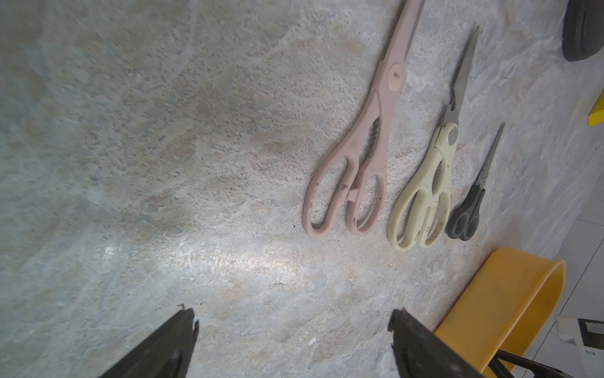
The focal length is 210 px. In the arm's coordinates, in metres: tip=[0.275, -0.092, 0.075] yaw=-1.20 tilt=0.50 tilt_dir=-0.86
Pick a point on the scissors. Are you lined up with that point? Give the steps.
Scissors: pixel (391, 76)
Spot straight below the gripper: (253, 248)
Error right in the image ≈ 0.103 m
Error up in the image ≈ 0.107 m
Image right, in the arm's axes = (cos(yaw), sin(yaw)) = (cos(-1.20), sin(-1.20)) = (0.362, -0.932)
Image up, in the arm's axes = (-sin(yaw), cos(yaw)) = (0.932, 0.362)
Move = error right · image right + error up · image up = 0.103 · (0.362, -0.932) + 0.107 · (0.932, 0.362) = (0.137, -0.057) m
Target = tip + move = (0.275, -0.092) + (0.137, -0.057) = (0.412, -0.149) m
Distance to move = √(0.137² + (-0.057)²) = 0.148 m
Lined up (within 0.02 m)? 0.148 ≥ 0.02, so no
